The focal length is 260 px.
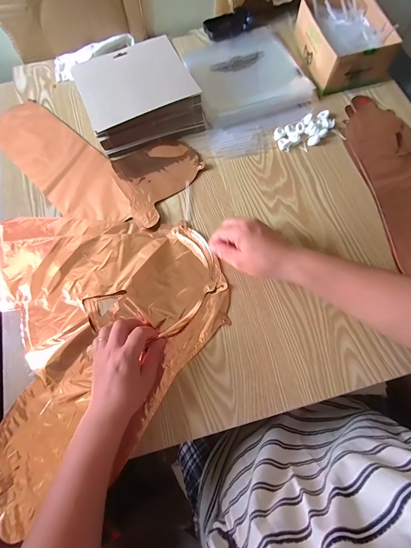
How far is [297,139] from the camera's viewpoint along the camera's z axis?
19.12 inches

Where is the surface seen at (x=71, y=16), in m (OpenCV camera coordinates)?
(-0.280, -0.540, 0.544)

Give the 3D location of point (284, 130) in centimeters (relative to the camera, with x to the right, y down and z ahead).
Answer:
(14.9, -27.0, 49.0)

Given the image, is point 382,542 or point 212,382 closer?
point 382,542

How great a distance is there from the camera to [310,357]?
1.199 feet

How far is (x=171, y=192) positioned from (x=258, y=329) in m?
0.278

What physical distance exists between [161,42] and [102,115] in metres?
0.193

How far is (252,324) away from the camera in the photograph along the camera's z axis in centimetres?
38.4

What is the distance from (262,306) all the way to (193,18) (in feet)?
2.230

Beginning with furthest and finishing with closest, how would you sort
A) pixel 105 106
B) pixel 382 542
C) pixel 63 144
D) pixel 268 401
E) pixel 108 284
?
pixel 63 144 > pixel 105 106 > pixel 108 284 > pixel 268 401 > pixel 382 542

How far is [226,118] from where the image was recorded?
503mm

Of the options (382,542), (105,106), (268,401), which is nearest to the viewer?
(382,542)

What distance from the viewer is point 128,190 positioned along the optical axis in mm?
468

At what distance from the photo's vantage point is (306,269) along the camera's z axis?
320 millimetres

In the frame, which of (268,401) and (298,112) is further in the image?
(298,112)

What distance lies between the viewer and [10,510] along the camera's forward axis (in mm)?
313

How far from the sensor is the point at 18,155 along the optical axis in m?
0.510

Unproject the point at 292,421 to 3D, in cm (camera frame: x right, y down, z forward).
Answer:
(13.3, 22.7, 39.7)

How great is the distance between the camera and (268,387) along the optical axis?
1.163 ft

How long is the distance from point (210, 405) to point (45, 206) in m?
0.439

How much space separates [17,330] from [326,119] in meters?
0.644

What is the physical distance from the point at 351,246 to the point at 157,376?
359 mm
